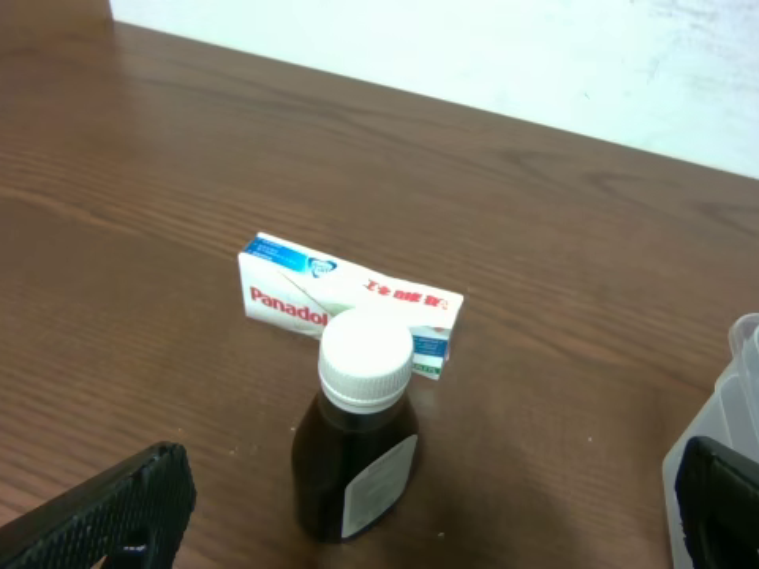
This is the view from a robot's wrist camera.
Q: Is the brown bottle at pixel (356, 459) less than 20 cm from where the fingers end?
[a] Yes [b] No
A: [a] Yes
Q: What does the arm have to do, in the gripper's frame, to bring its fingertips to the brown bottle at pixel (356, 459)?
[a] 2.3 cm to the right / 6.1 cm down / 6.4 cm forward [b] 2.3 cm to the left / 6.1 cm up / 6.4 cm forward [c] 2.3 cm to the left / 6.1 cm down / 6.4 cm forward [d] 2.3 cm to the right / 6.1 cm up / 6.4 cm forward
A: [c] 2.3 cm to the left / 6.1 cm down / 6.4 cm forward
